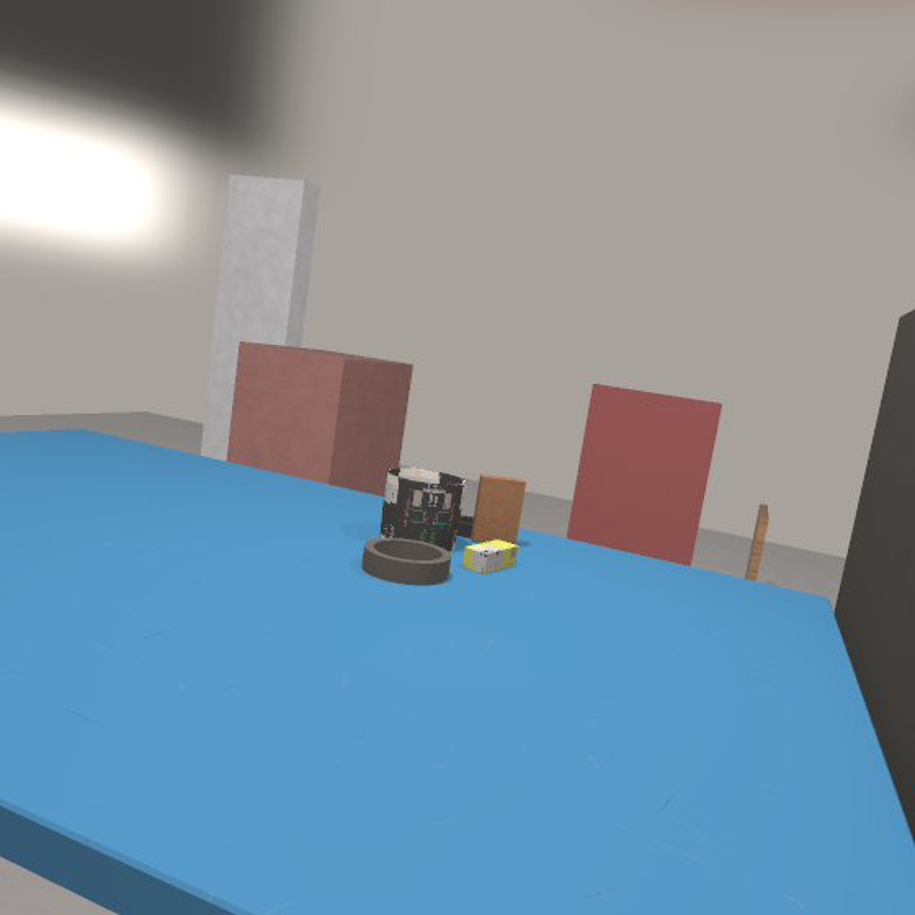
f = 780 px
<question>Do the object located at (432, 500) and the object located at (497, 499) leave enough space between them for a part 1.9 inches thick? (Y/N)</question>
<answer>N.</answer>
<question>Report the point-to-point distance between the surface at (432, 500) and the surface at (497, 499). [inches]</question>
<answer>Approximately 4.9 inches.</answer>
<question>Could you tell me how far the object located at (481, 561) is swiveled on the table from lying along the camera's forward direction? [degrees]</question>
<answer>Approximately 33 degrees.</answer>
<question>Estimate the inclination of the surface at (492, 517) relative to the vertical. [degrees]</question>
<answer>Approximately 0 degrees.</answer>
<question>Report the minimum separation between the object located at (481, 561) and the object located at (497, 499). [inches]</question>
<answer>Approximately 2.8 inches.</answer>
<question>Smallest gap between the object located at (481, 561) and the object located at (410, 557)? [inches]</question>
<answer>Approximately 1.2 inches.</answer>
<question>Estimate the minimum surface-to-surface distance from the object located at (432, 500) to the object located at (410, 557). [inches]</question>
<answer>Approximately 1.5 inches.</answer>
